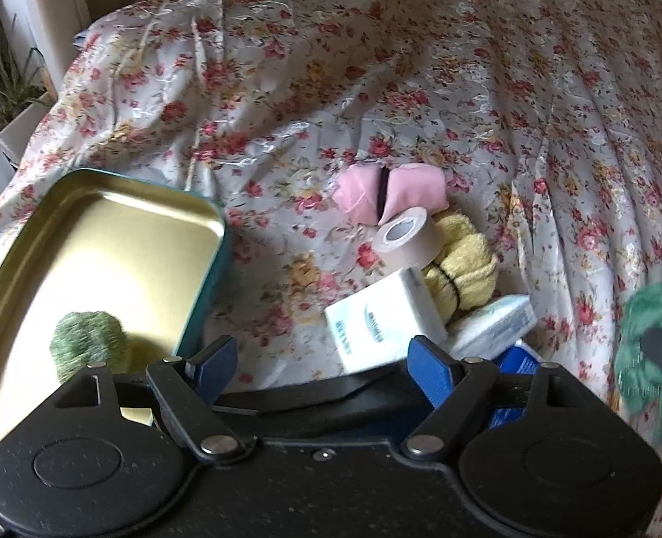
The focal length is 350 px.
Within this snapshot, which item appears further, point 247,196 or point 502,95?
point 502,95

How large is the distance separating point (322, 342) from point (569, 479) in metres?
0.222

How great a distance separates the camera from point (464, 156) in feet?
1.063

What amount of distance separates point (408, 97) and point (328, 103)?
9.5 centimetres

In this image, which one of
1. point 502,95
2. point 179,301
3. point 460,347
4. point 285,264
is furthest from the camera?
point 502,95

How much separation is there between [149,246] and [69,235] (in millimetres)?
94

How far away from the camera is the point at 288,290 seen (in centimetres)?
26.7

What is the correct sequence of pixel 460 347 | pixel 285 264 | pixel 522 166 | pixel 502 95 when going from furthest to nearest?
pixel 502 95
pixel 522 166
pixel 285 264
pixel 460 347

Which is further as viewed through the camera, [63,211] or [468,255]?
[63,211]

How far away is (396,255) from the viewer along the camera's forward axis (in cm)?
23.4

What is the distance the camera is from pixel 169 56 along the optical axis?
0.877 feet

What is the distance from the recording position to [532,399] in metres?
0.072

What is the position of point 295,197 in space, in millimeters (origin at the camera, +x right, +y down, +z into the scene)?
(-30, -62, 297)

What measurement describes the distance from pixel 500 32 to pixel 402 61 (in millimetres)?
250

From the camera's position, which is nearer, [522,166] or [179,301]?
[179,301]

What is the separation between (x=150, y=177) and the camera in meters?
0.291

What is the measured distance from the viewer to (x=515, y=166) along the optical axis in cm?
31.8

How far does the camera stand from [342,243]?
28.4cm

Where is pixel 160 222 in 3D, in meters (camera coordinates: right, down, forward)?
(-0.146, -0.039, 0.272)

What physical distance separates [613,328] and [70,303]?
1.552ft

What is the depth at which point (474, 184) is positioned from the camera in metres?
0.308

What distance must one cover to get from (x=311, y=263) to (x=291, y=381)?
0.306 ft

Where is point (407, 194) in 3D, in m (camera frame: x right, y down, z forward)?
(0.057, -0.056, 0.253)
